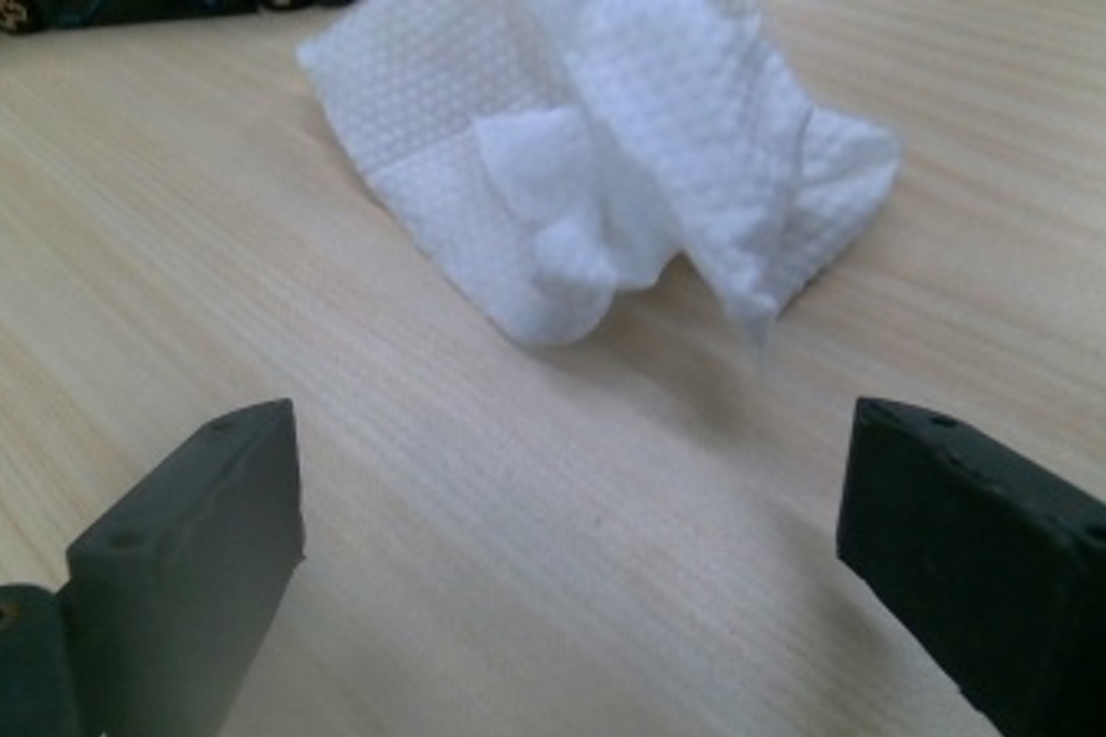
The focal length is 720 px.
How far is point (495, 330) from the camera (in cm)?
14.4
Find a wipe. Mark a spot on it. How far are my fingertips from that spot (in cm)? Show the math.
Where the fingertips would meet: at (562, 435), depth ~ 11.2 cm
Wipe: at (617, 162), depth ~ 12.3 cm
Ahead = object depth - fingertip depth = 12.3 - 11.2 = 1.1 cm
Right of the fingertips ~ 1.0 cm
Down from the fingertips ~ -4.6 cm
Distance = sqrt(ahead**2 + right**2 + down**2) = sqrt(1.1**2 + 1.0**2 + (-4.6)**2) = 4.8 cm
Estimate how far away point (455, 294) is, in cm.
15.0
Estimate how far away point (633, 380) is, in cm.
13.3
